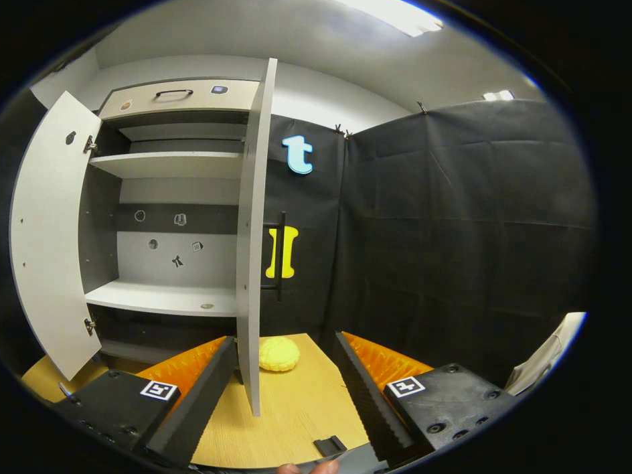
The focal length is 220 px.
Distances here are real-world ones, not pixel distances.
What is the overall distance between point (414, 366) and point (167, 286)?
76.5 cm

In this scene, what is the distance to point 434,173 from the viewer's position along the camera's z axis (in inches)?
32.16

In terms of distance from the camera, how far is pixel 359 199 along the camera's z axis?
3.850 feet

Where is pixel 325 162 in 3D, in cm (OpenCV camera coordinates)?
(6.9, -52.0, 125.0)

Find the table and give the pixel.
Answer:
[285, 417]

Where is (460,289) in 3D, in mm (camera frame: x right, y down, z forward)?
(578, 221, 676)

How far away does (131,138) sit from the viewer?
1.601 ft

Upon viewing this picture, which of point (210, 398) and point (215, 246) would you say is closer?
point (210, 398)

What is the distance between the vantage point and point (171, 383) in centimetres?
6.1

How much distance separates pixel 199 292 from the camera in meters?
0.602

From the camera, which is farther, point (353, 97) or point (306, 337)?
point (353, 97)

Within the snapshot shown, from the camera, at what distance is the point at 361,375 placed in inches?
3.36

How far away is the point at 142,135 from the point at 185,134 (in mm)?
172

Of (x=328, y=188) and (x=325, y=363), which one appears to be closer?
(x=325, y=363)

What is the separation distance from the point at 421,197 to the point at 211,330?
107.1cm

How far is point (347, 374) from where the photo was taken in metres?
0.102

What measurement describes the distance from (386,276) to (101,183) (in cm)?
122.7

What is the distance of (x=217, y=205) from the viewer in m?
0.717
